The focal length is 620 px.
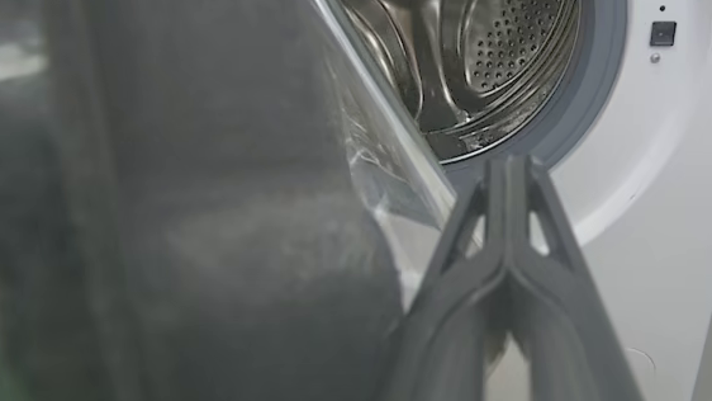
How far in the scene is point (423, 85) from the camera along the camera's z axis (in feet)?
3.027

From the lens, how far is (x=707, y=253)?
1.910 feet

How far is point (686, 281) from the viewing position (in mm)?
600

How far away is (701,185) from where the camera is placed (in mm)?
543

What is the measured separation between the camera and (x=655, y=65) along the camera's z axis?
505 mm
